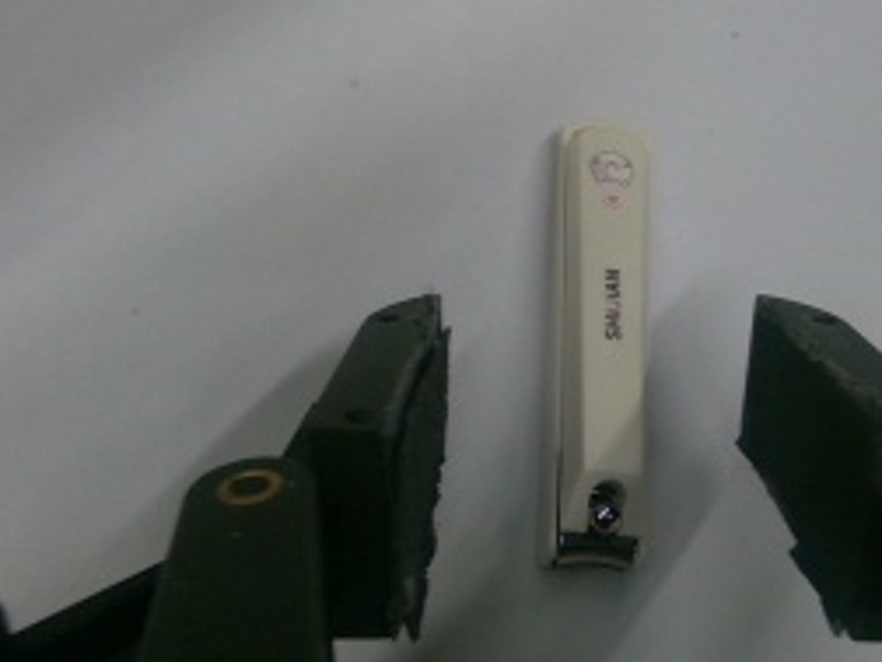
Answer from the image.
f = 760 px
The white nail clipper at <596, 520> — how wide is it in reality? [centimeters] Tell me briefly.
1.3 centimetres wide.
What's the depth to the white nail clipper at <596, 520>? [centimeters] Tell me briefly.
Somewhere near 9.9 centimetres.
